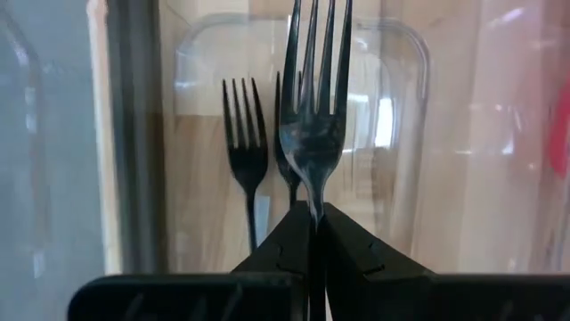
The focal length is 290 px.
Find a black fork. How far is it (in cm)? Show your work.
Pixel: (246, 147)
Edges: (231, 166), (267, 162)
Size in the image = √((267 − 231)² + (166 − 162)²) = 36 px
True size ≈ 2.1 cm
Depth = focal length × true size ÷ size in the image = 290 × 2.1 ÷ 36 = 16.9 cm
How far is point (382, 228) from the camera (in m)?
0.175
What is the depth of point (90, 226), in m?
0.178
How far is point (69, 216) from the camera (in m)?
0.179
